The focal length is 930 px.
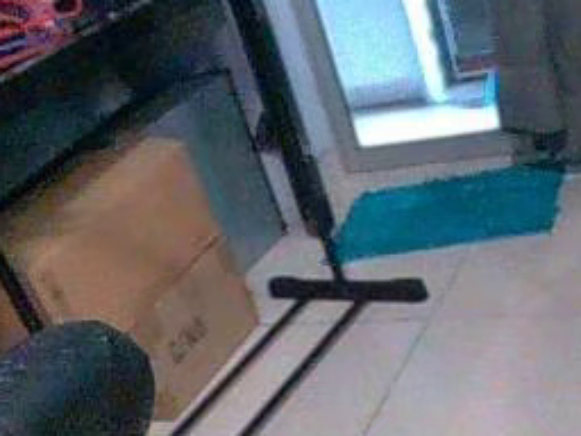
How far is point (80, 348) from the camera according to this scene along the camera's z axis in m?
0.08

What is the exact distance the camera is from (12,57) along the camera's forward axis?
1173 millimetres

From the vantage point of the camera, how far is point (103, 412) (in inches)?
3.23

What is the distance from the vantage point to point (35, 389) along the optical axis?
72 millimetres
